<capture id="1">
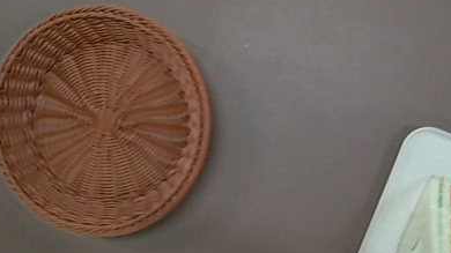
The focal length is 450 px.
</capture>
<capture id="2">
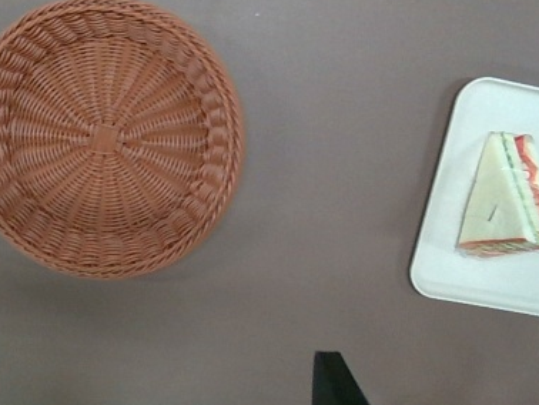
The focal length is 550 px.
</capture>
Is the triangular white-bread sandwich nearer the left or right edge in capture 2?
right
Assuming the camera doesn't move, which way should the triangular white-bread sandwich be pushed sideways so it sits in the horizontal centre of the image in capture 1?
left
